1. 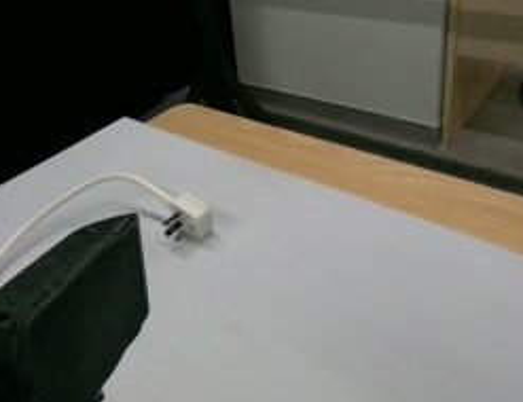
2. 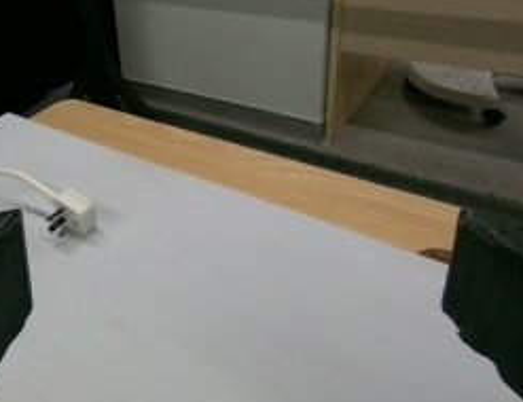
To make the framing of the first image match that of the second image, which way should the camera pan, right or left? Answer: right
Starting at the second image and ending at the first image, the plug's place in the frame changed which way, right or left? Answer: right
